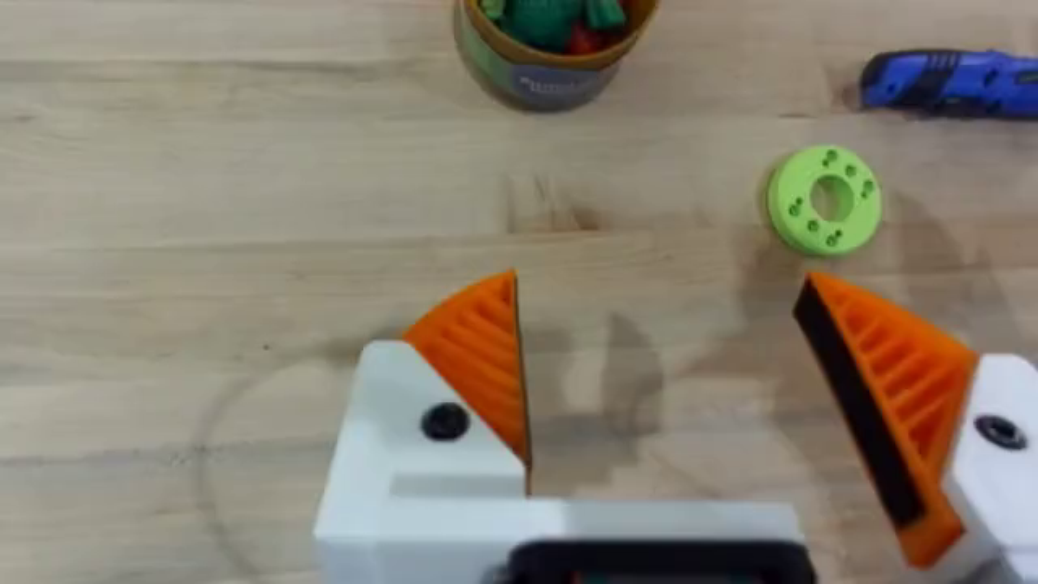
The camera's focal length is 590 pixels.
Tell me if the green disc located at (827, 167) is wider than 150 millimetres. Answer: Nope.
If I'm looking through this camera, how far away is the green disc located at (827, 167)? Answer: 469 millimetres.
